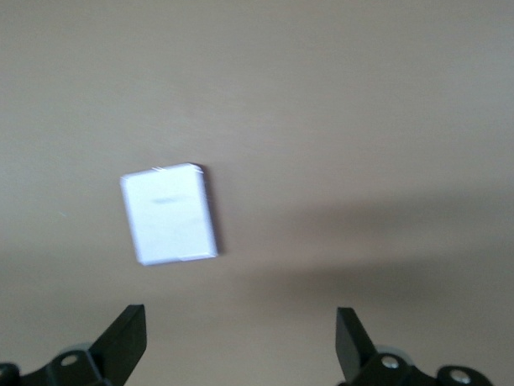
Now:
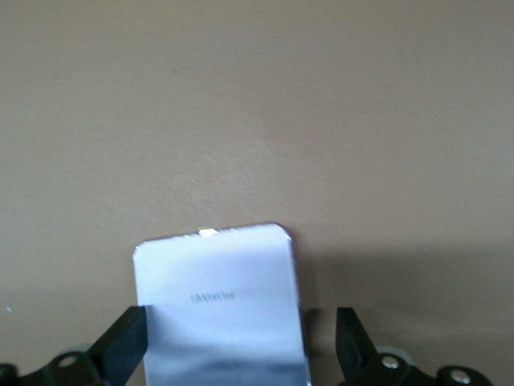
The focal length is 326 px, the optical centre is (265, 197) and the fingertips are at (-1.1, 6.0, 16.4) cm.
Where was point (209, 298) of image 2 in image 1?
[162, 202]
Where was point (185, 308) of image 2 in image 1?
[151, 209]
